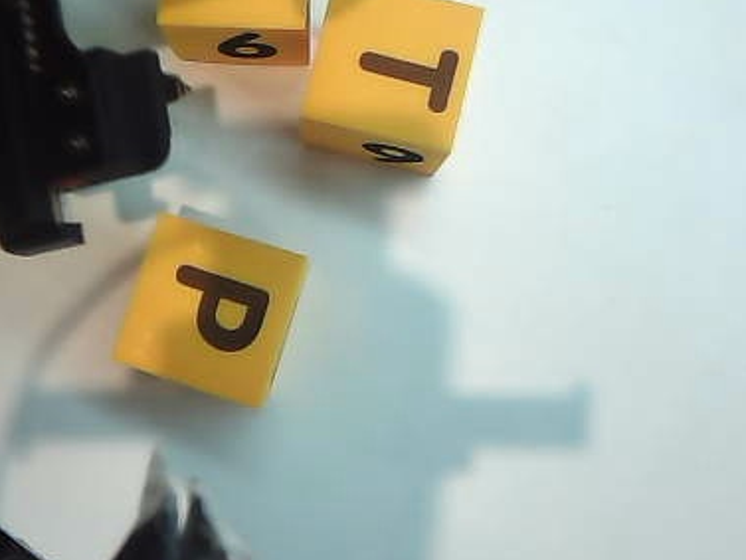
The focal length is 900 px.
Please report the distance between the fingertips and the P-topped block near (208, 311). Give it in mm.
191
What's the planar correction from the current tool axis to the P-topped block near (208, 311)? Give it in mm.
left: 11 / down: 107
